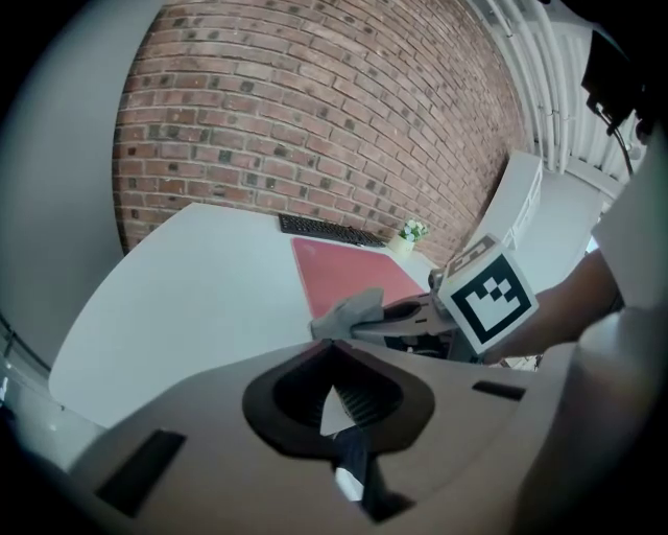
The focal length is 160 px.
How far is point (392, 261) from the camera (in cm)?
58.5
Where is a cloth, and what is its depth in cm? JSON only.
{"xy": [351, 312], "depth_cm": 18.7}
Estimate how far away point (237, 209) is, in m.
0.490
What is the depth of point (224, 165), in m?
0.403
